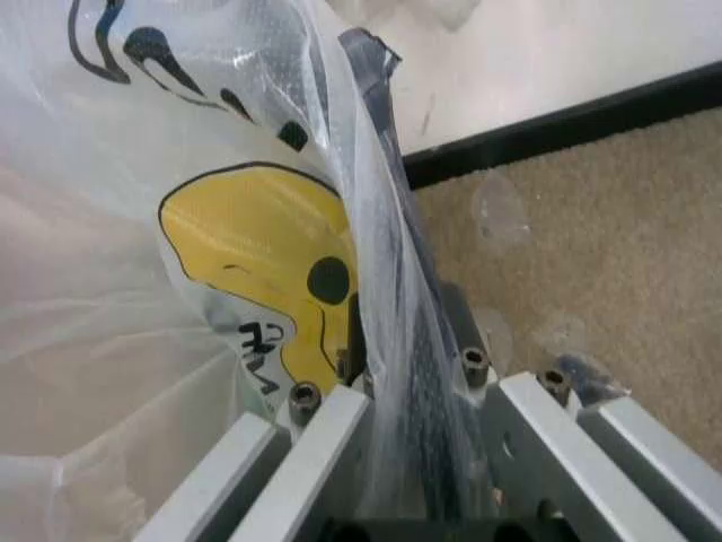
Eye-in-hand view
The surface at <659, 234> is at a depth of 41.2 centimetres.
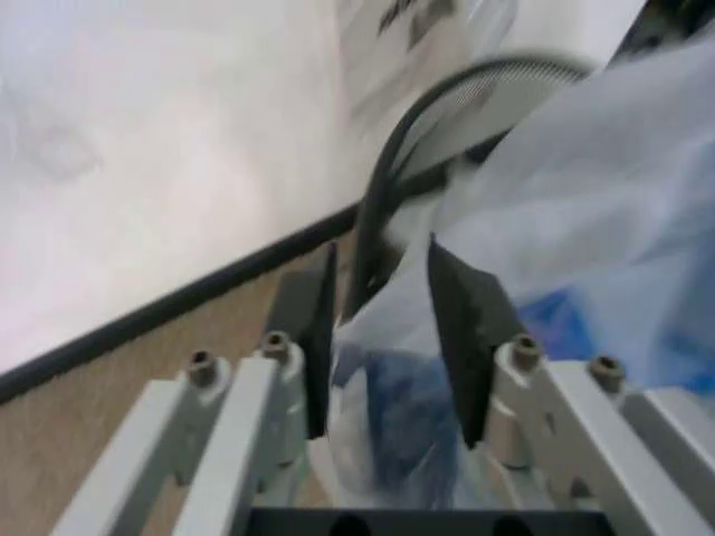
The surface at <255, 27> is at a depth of 34.5 centimetres.
